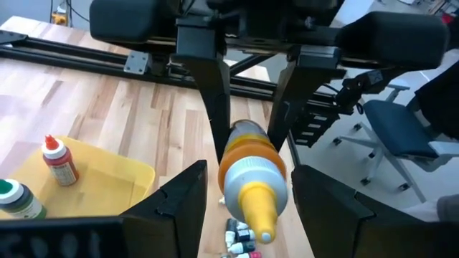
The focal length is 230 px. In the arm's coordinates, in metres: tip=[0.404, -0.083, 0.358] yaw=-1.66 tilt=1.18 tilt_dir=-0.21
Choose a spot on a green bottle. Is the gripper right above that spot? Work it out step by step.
Green bottle: at (19, 201)
Spot straight below the gripper: (253, 171)
Gap right in the image ≈ -0.225 m
Gap up in the image ≈ 0.088 m (as if seen from straight overhead; perspective puts the point's pixel below the landing spot)
Image right, in the arm's axes = (cos(yaw), sin(yaw)) = (cos(-1.66), sin(-1.66)) = (-0.089, -0.996)
Image up, in the arm's axes = (-sin(yaw), cos(yaw)) = (0.996, -0.089)
Move = gap right × image right + gap up × image up = -0.225 × (-0.089, -0.996) + 0.088 × (0.996, -0.089) = (0.108, 0.216) m
New position = tip + move = (0.404, -0.083) + (0.108, 0.216) = (0.512, 0.133) m
Length of the move = √(0.108² + 0.216²) = 0.241 m
Lined up (within 0.02 m)? 0.241 ≥ 0.02, so no
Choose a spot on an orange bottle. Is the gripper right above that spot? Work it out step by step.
Orange bottle: at (250, 175)
Spot straight below the gripper: (253, 171)
Gap right in the image ≈ -0.005 m
Gap up in the image ≈ -0.010 m
Image right, in the arm's axes = (cos(yaw), sin(yaw)) = (cos(-1.66), sin(-1.66)) = (-0.089, -0.996)
Image up, in the arm's axes = (-sin(yaw), cos(yaw)) = (0.996, -0.089)
Move = gap right × image right + gap up × image up = -0.005 × (-0.089, -0.996) + (-0.010) × (0.996, -0.089) = (-0.010, 0.006) m
New position = tip + move = (0.404, -0.083) + (-0.010, 0.006) = (0.394, -0.077) m
Length of the move = √((-0.010)² + 0.006²) = 0.012 m
Lined up (within 0.02 m)? 0.012 < 0.02, so yes
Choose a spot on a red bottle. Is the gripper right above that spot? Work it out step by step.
Red bottle: at (59, 160)
Spot straight below the gripper: (253, 171)
Gap right in the image ≈ -0.210 m
Gap up in the image ≈ 0.156 m
Image right, in the arm's axes = (cos(yaw), sin(yaw)) = (cos(-1.66), sin(-1.66)) = (-0.089, -0.996)
Image up, in the arm's axes = (-sin(yaw), cos(yaw)) = (0.996, -0.089)
Move = gap right × image right + gap up × image up = -0.210 × (-0.089, -0.996) + 0.156 × (0.996, -0.089) = (0.174, 0.195) m
New position = tip + move = (0.404, -0.083) + (0.174, 0.195) = (0.578, 0.112) m
Length of the move = √(0.174² + 0.195²) = 0.261 m
Lined up (within 0.02 m)? 0.261 ≥ 0.02, so no
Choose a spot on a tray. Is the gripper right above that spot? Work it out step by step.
Tray: at (107, 178)
Spot straight below the gripper: (253, 171)
Gap right in the image ≈ -0.155 m
Gap up in the image ≈ 0.184 m (as if seen from straight overhead; perspective puts the point's pixel below the landing spot)
Image right, in the arm's axes = (cos(yaw), sin(yaw)) = (cos(-1.66), sin(-1.66)) = (-0.089, -0.996)
Image up, in the arm's axes = (-sin(yaw), cos(yaw)) = (0.996, -0.089)
Move = gap right × image right + gap up × image up = -0.155 × (-0.089, -0.996) + 0.184 × (0.996, -0.089) = (0.197, 0.138) m
New position = tip + move = (0.404, -0.083) + (0.197, 0.138) = (0.601, 0.055) m
Length of the move = √(0.197² + 0.138²) = 0.241 m
Lined up (within 0.02 m)? 0.241 ≥ 0.02, so no
